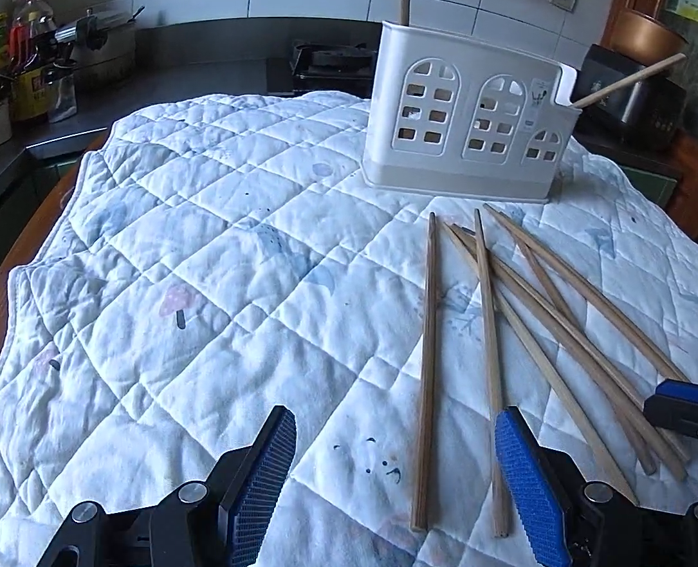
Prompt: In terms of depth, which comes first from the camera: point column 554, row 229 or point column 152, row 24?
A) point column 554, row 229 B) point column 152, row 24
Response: A

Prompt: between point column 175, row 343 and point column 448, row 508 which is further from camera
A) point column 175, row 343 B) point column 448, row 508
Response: A

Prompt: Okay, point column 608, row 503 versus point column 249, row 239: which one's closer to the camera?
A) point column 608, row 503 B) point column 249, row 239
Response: A

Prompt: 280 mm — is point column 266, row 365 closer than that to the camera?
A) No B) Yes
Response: B

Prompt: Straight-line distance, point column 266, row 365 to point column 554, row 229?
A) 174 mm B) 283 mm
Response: B

